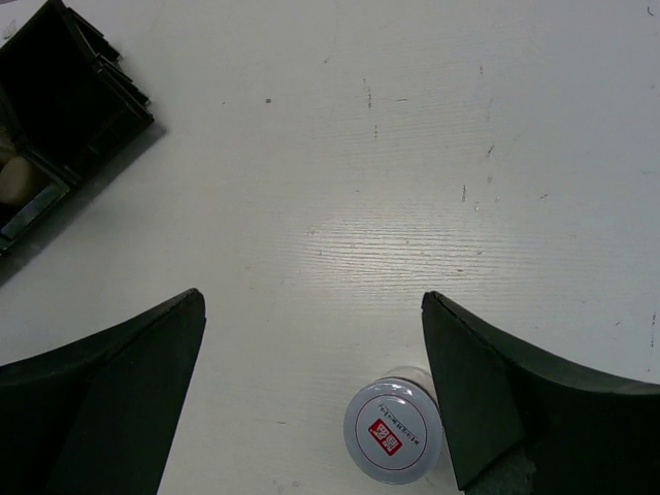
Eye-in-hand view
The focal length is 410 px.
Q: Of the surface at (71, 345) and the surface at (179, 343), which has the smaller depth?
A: The surface at (71, 345)
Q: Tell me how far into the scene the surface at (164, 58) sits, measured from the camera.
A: 0.489 m
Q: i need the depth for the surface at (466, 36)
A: 0.378 m
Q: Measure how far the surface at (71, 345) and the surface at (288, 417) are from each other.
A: 0.304 m
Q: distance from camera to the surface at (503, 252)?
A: 0.335 m
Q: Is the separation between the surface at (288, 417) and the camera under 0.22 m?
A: No
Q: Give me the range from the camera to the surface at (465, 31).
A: 0.379 m
